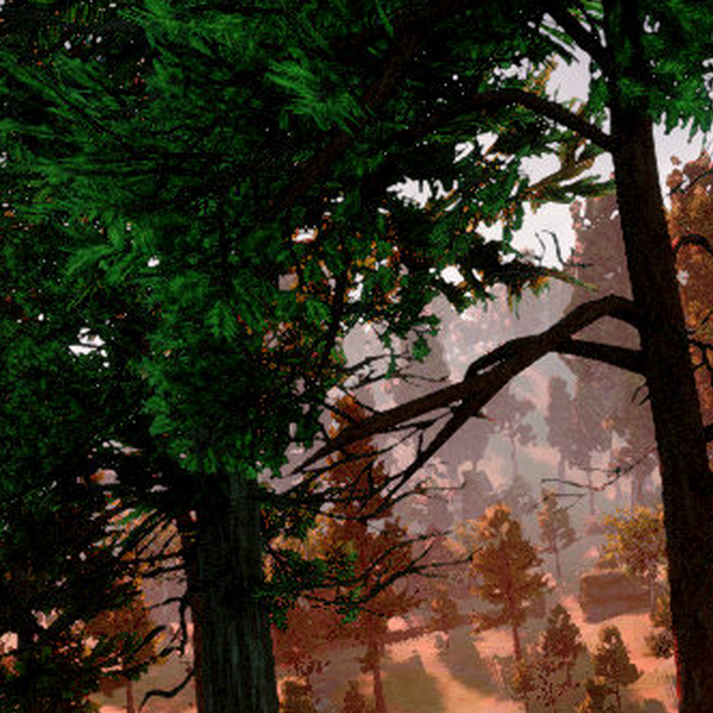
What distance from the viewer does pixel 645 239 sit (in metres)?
5.18

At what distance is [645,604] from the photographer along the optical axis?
5887cm

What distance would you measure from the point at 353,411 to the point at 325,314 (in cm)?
4950

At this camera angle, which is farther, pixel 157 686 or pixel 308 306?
pixel 157 686

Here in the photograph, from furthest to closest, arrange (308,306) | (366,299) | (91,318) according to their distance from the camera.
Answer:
1. (91,318)
2. (366,299)
3. (308,306)

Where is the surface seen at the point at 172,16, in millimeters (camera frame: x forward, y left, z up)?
(2127, 469, 896)

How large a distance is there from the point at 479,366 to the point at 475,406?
2.44m

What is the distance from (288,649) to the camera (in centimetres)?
5429

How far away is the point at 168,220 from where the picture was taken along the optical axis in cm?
262

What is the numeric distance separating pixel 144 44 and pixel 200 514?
8539 mm

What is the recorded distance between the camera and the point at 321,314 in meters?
2.91

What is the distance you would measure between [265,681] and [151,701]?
51.5 metres

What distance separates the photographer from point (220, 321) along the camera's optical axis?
2.62m

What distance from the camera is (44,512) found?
73.9 feet

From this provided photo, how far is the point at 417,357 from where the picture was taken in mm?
6674

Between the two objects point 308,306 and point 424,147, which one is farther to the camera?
point 424,147

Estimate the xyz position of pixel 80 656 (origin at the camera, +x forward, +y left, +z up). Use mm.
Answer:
(26535, 10253, -11465)

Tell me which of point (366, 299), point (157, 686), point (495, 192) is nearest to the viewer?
point (495, 192)

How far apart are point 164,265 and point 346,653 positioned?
2638 inches

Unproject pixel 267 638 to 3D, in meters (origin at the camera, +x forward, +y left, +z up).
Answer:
(13.71, 1.77, -5.77)

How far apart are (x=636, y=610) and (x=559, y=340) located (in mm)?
63791

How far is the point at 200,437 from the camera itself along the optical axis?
46.3 feet
